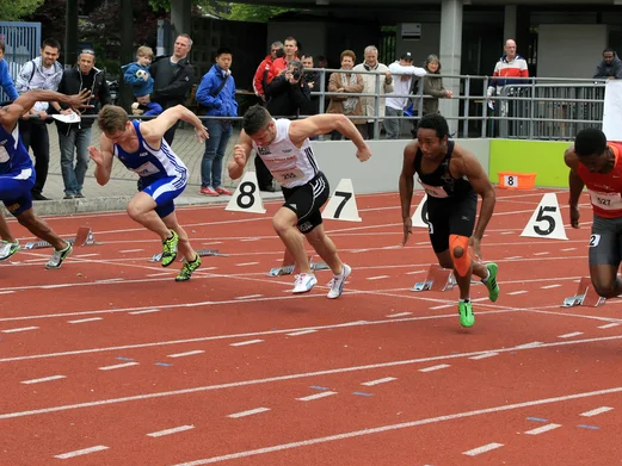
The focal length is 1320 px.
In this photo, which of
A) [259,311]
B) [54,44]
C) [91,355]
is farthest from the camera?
[54,44]

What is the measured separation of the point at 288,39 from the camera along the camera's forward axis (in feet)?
61.8

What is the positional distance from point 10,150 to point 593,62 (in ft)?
71.2

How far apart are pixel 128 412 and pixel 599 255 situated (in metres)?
3.90

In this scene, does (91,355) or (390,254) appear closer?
(91,355)

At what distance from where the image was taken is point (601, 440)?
689 cm

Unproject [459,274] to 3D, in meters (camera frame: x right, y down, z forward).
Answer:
(1.12, 0.32, 9.95)

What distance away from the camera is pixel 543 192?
22156 mm

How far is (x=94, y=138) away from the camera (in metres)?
27.8

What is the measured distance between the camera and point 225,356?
28.9 ft

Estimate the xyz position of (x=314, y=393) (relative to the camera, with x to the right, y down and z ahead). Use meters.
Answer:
(0.02, 0.95, 7.79)

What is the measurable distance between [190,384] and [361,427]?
138cm

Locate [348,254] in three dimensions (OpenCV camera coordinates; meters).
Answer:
(0.40, 0.23, 14.40)

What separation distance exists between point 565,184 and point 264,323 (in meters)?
13.4

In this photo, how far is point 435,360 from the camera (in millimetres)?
8907

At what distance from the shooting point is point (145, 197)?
11.9 m

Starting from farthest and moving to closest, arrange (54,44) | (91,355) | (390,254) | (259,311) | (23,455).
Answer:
(54,44) > (390,254) > (259,311) > (91,355) > (23,455)

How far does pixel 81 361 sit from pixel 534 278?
5747 millimetres

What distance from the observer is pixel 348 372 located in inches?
332

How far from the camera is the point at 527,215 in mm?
18849

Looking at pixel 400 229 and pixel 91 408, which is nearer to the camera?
pixel 91 408

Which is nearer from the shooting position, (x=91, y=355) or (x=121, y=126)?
(x=91, y=355)

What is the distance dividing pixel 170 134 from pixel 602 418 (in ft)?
38.6
